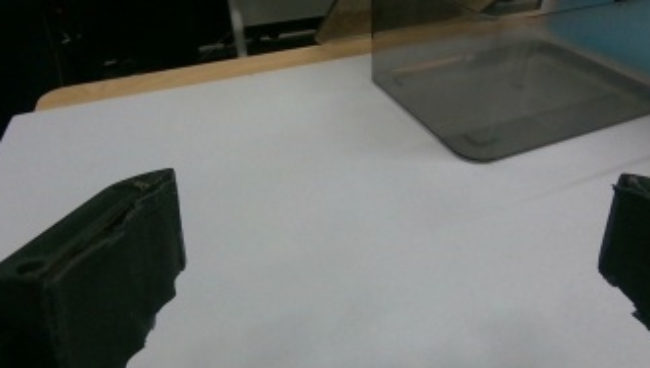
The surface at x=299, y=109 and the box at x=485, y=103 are 0.16 metres apart.
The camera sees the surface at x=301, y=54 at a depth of 0.49 metres.
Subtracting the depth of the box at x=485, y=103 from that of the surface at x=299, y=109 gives 0.10 metres.
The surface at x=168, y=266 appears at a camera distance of 0.08 metres.
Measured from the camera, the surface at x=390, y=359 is 0.18 metres away.
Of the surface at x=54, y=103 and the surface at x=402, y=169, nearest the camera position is the surface at x=402, y=169.
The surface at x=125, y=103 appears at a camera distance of 0.38 metres.
